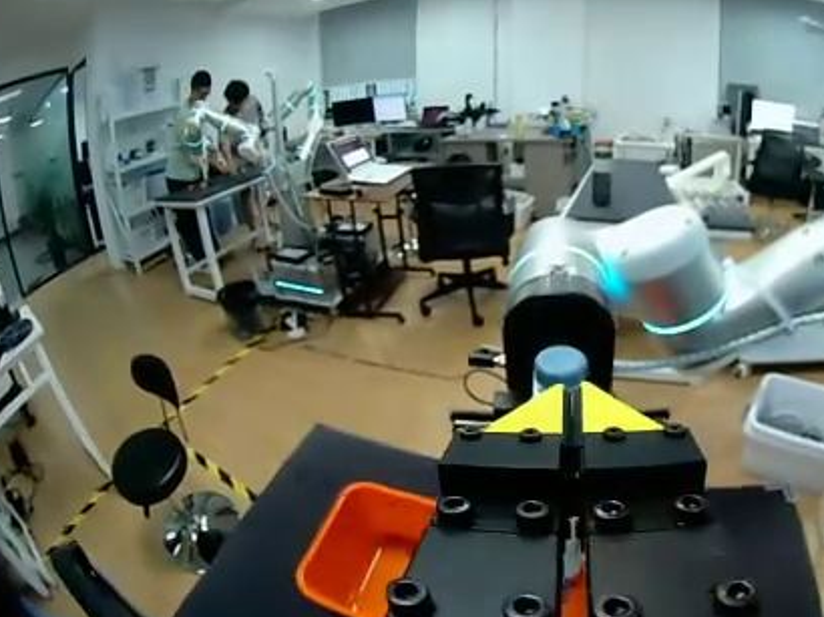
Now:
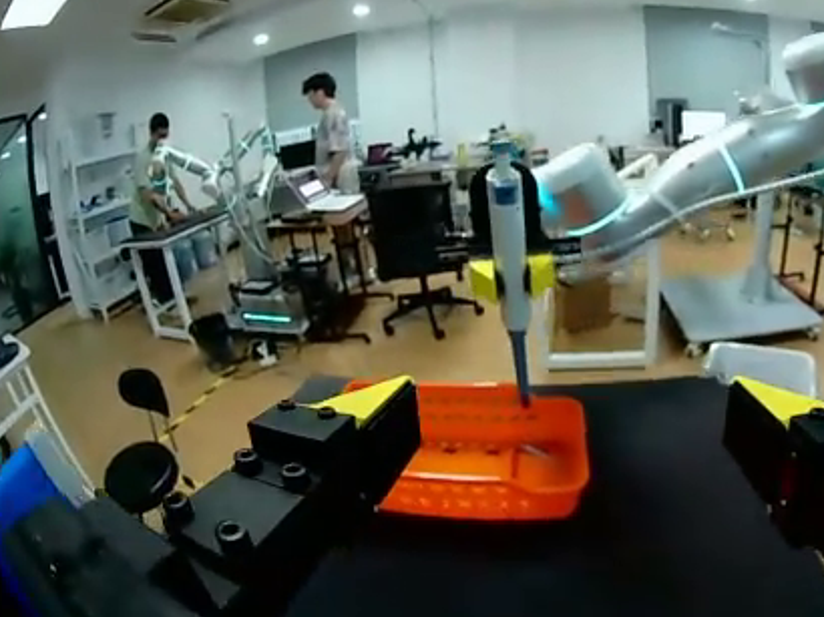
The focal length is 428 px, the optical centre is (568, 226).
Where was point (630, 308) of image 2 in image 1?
hidden
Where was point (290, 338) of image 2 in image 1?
[321, 310]
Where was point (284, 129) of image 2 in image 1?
[338, 85]
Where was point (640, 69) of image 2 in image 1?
[711, 50]
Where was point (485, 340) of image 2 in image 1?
hidden
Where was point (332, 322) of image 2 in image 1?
[367, 297]
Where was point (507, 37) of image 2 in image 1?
[575, 6]
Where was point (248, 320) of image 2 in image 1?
[280, 288]
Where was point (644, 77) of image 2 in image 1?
[715, 59]
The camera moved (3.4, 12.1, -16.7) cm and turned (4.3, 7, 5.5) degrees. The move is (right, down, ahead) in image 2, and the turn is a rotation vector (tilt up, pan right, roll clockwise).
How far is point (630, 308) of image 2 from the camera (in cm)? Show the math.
Same point in image 1: hidden, so can't triangulate
Depth ≈ 251.3 cm
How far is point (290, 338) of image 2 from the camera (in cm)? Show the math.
Same point in image 1: (321, 310)
Lens distortion: too large to triangulate
Depth ≈ 216.4 cm
